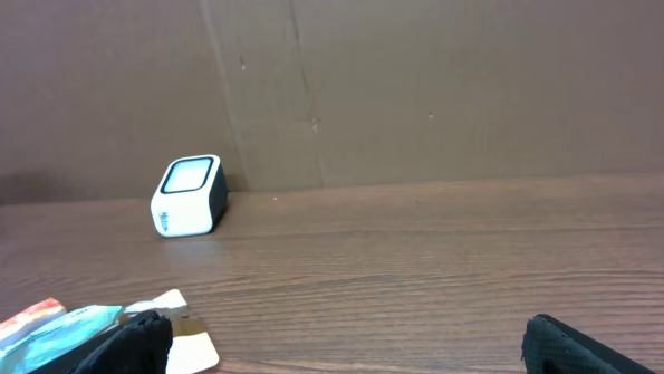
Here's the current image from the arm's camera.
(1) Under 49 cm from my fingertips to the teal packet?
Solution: yes
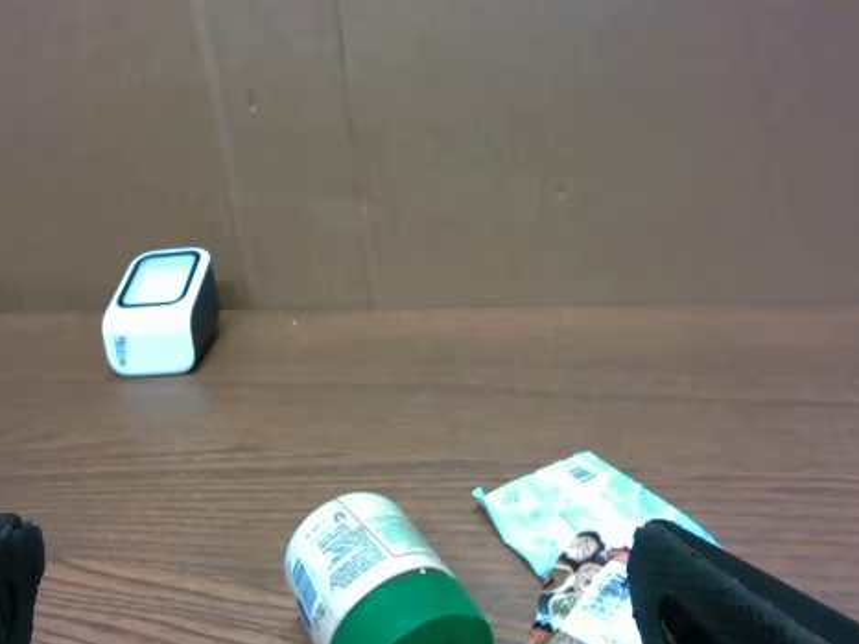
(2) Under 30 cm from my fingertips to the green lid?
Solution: yes
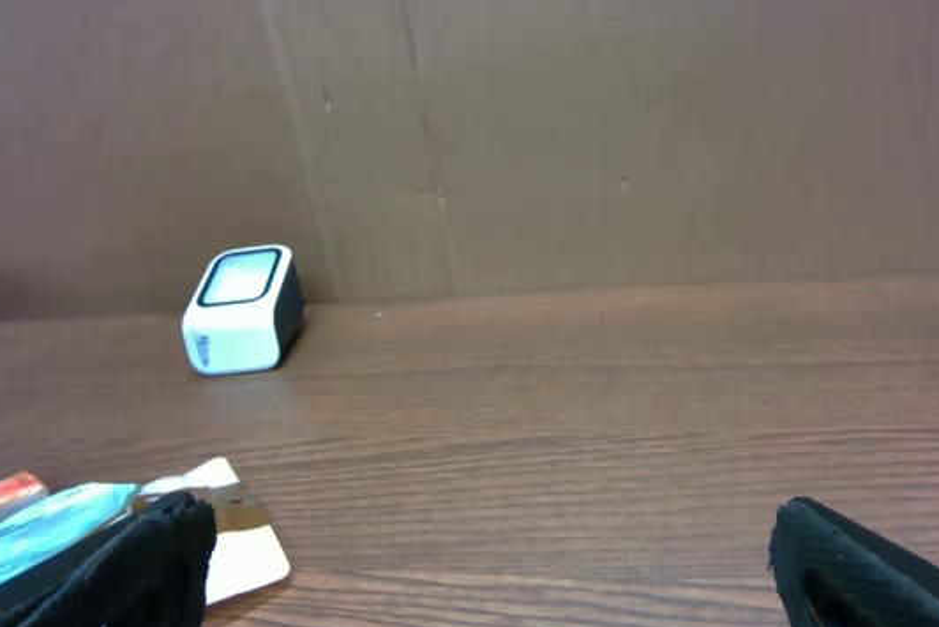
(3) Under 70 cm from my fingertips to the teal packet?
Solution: yes
